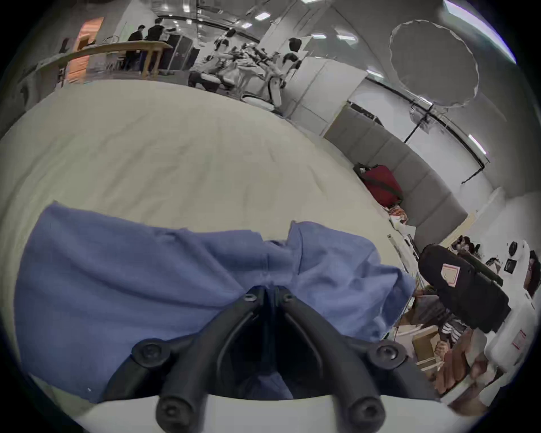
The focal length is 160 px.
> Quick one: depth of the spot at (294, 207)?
26.6 centimetres
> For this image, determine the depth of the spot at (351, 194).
49.6 centimetres
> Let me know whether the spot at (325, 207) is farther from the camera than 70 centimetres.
no
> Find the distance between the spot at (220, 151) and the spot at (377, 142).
97.7 centimetres
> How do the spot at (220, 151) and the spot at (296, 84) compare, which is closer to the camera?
the spot at (220, 151)
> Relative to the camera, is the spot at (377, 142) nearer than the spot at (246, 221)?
no
